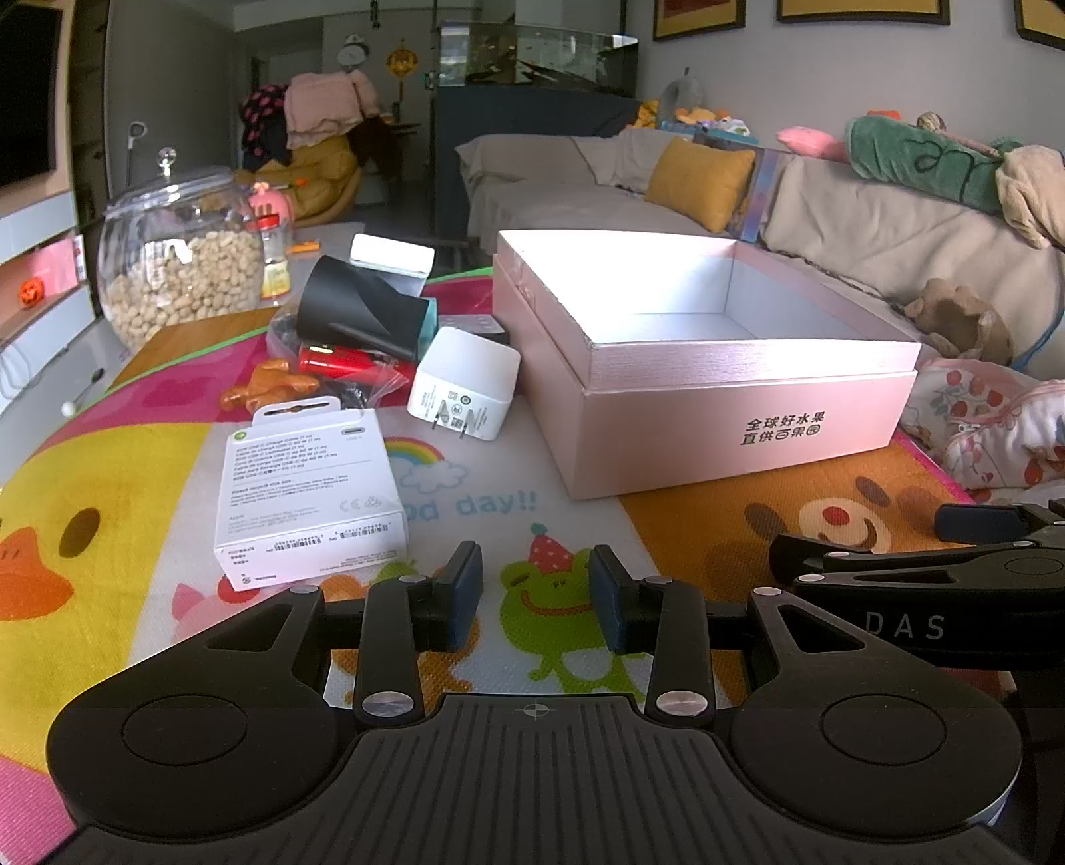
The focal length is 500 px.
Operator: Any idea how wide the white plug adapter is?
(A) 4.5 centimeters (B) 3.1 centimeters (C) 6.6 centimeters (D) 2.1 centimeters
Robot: (A)
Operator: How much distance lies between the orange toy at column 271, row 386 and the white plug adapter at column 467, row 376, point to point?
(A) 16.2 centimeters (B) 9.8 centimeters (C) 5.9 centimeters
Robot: (B)
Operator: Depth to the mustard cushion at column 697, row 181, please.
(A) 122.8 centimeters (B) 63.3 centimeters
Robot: (A)
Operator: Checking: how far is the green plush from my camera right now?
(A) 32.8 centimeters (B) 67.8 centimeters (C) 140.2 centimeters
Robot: (B)
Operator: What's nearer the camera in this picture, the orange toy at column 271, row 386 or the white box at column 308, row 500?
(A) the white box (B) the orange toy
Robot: (A)
